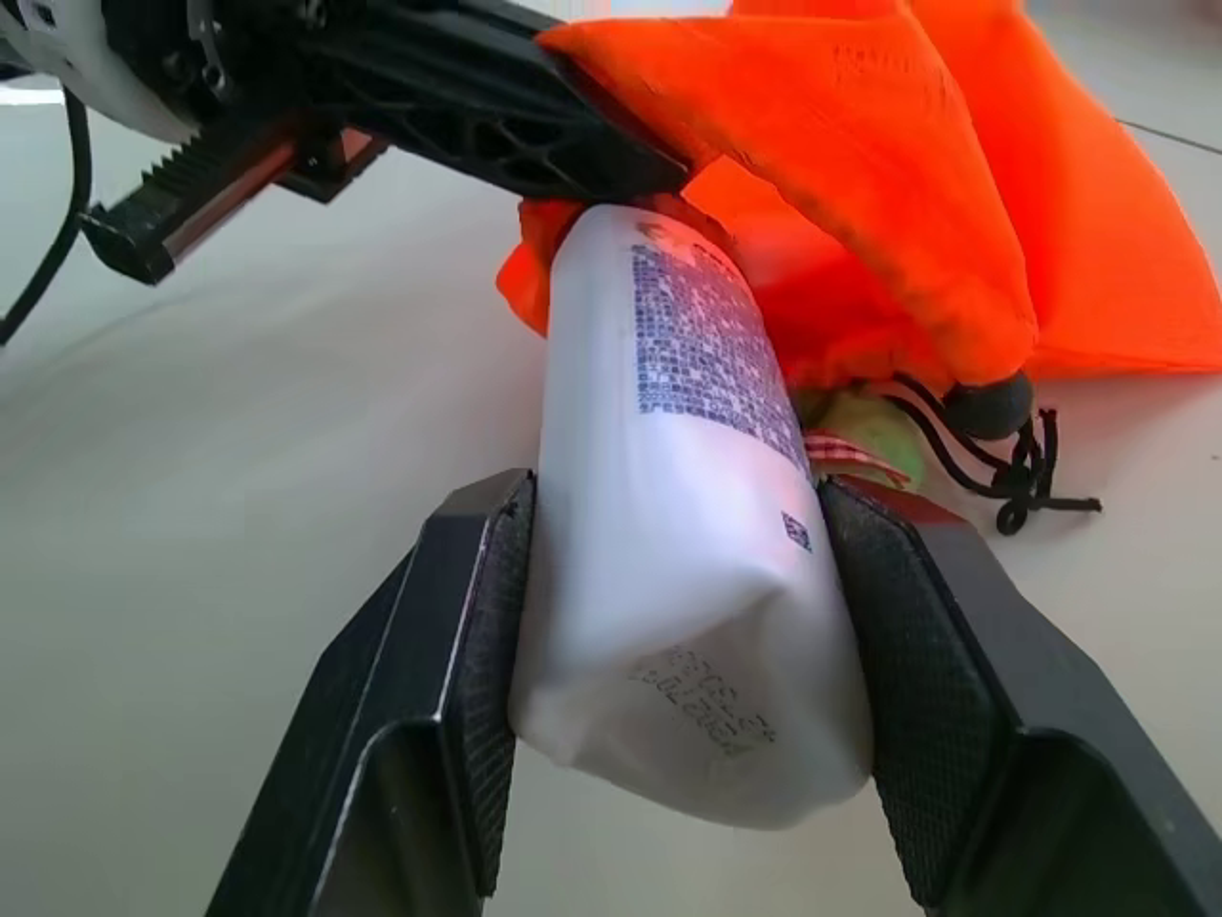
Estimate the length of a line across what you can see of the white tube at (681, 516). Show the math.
Real size: about 3.3 cm
Endpoints: (537, 502), (827, 531)
Apparent size = sqrt((827 - 537)^2 + (531 - 502)^2) = 291 px
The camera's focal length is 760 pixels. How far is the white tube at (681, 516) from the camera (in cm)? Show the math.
Distance = focal length * real size / apparent size = 760 * 3.3 / 291 = 8.6 cm
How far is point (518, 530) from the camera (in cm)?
8.5
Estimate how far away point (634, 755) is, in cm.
7.9
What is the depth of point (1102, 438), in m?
0.17
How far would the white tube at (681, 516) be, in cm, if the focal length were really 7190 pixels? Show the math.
Distance = focal length * real size / apparent size = 7190 * 3.3 / 291 = 81.5 cm
